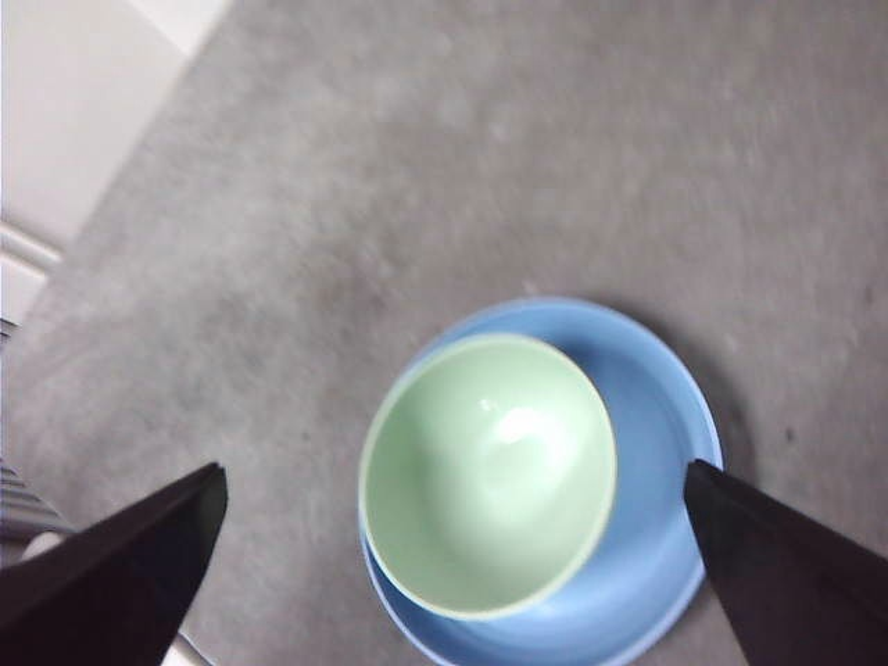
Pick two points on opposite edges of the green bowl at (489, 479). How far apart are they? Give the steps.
Real span ≈ 13.7 cm
Edge pixels: (487, 335), (487, 618)
Span in pixels = 618 - 335 = 283 px
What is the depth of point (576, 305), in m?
0.355
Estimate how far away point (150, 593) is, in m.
0.097
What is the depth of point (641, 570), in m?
0.306
